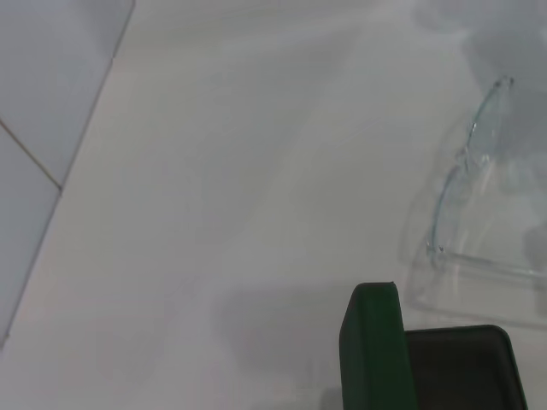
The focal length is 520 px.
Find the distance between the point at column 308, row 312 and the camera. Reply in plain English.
Its depth is about 13.1 in.
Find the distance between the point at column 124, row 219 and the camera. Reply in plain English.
Its depth is about 17.0 in.
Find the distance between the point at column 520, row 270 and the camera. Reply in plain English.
Its depth is about 12.3 in.
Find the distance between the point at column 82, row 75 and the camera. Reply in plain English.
Its depth is about 20.2 in.
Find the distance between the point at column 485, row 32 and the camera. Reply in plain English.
Its depth is about 17.7 in.
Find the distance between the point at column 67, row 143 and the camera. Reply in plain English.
Its depth is about 18.9 in.
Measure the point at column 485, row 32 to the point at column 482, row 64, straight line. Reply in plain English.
The distance is about 1.6 in.
